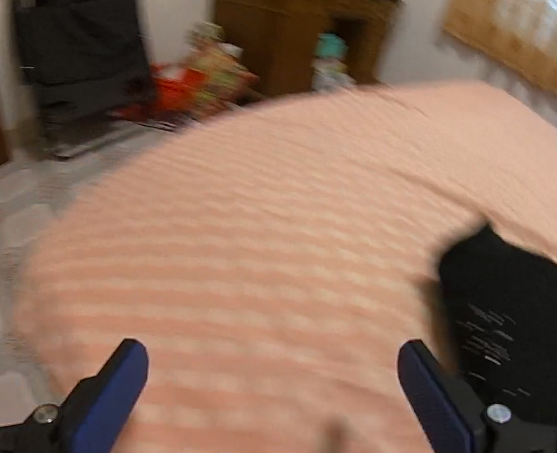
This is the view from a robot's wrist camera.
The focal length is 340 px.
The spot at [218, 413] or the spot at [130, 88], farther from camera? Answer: spot at [130, 88]
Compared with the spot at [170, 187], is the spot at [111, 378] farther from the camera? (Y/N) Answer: N
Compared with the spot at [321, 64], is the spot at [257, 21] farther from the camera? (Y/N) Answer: N
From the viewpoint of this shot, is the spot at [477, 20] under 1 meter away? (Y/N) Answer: N
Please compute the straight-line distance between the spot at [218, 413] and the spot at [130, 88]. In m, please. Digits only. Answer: 1.57
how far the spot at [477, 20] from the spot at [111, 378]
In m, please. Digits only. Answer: 2.45
